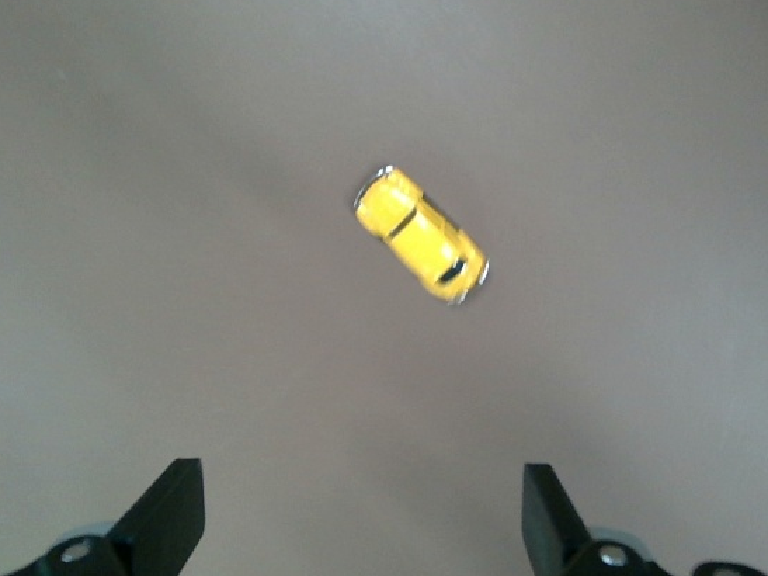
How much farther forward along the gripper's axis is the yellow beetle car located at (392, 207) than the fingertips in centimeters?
23.7

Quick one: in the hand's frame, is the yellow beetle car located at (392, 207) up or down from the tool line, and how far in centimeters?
8.2 up

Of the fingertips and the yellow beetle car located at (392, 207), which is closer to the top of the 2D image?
the yellow beetle car located at (392, 207)

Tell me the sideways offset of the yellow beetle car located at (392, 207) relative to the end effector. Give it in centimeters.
0.5 right

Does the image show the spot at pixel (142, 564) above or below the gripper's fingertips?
below

